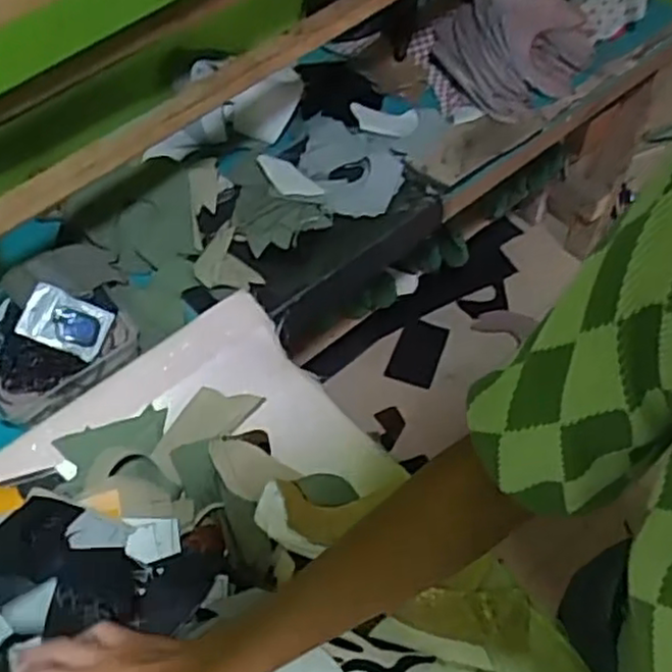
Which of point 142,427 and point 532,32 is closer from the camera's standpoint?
point 142,427

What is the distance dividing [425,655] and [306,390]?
285 mm

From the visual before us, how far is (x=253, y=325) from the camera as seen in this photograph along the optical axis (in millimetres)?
791

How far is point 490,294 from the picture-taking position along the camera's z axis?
69.74 inches

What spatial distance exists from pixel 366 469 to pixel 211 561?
180 millimetres

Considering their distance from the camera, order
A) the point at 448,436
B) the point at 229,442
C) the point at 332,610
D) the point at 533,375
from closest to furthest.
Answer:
the point at 533,375, the point at 332,610, the point at 229,442, the point at 448,436

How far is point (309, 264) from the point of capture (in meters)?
1.004

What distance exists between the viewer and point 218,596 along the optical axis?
59.2 cm

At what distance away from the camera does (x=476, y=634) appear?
0.607 meters

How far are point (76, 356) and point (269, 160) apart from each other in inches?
15.95

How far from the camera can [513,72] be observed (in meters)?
1.157

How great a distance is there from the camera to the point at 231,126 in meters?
1.140

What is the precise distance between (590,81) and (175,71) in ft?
2.123

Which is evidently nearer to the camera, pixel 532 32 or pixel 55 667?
pixel 55 667

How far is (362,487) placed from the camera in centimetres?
69.1

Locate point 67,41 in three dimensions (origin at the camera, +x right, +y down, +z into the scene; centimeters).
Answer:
(-38.0, -41.4, 105.0)

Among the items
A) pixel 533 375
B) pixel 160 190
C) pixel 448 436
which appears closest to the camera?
pixel 533 375

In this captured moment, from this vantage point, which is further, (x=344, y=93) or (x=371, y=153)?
(x=344, y=93)

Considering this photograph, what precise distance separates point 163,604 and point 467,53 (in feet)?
3.151

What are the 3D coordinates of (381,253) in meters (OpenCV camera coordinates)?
(0.065, -0.117, 1.064)

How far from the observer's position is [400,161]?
3.573 feet

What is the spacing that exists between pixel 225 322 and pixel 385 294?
698mm

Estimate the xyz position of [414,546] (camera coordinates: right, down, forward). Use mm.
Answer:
(49, 133, 451)
